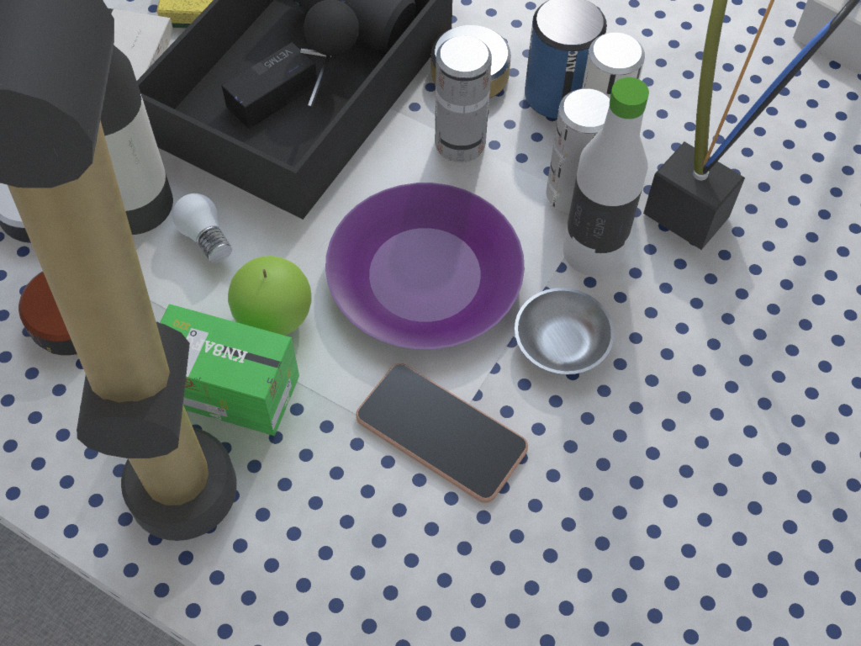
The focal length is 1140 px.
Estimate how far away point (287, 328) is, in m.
1.031
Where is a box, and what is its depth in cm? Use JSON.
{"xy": [235, 369], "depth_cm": 96.7}
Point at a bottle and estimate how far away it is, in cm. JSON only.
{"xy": [609, 184], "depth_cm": 98.2}
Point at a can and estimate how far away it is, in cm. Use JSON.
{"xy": [560, 51], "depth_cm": 111.4}
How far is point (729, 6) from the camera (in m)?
1.290
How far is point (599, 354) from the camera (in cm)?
104.6
